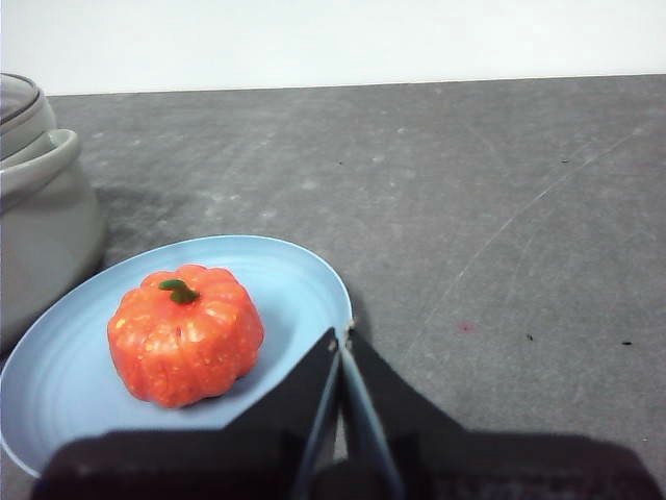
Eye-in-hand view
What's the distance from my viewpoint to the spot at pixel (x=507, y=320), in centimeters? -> approx. 29.5 centimeters
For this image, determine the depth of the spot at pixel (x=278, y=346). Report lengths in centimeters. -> approx. 29.0 centimeters
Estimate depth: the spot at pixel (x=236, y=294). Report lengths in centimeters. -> approx. 25.6 centimeters
